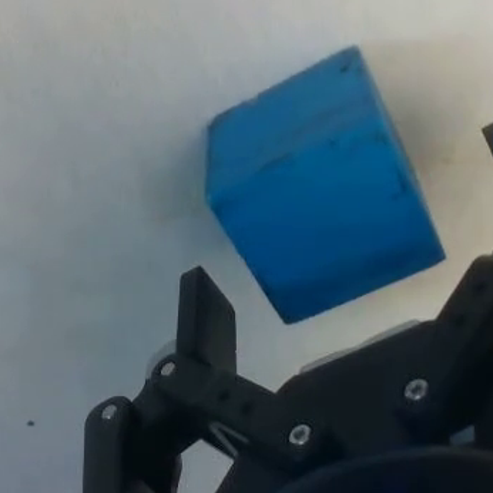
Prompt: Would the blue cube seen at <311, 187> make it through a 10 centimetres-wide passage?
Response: yep

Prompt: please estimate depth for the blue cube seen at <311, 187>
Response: 22.3 centimetres

